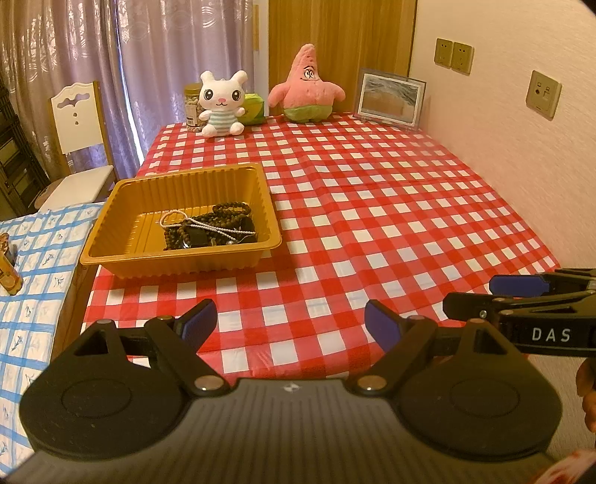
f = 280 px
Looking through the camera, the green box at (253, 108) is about 750 mm away.
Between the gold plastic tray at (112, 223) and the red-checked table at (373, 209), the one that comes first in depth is the gold plastic tray.
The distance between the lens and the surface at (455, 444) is 34 mm.
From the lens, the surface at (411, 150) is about 694 mm away.
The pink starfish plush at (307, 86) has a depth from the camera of 715 mm.
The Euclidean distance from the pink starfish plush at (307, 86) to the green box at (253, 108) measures 170 mm.
